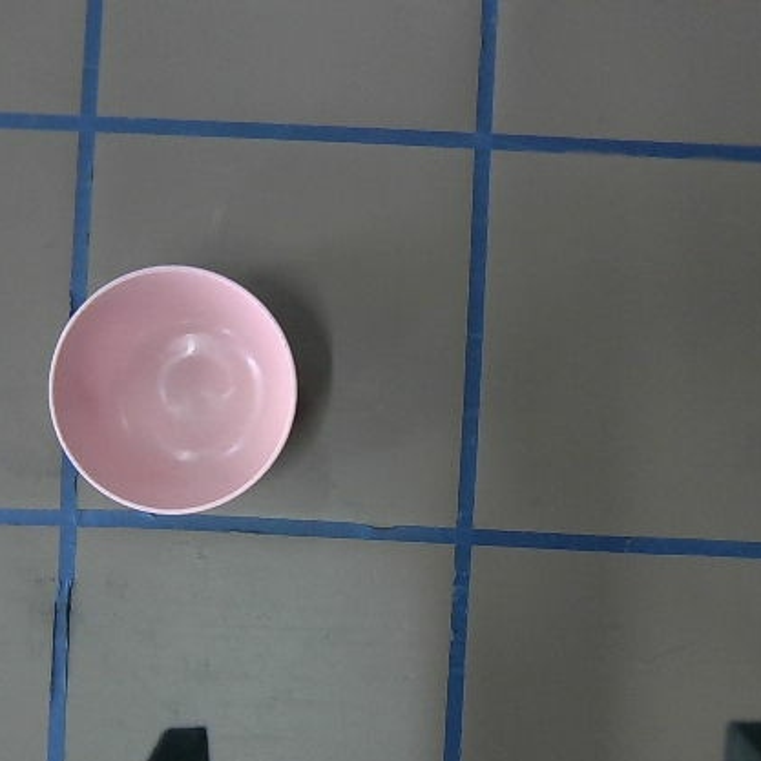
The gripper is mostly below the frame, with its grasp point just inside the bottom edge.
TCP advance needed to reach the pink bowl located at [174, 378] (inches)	14.0
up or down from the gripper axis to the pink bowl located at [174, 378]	up
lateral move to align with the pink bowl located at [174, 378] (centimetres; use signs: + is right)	-14.6
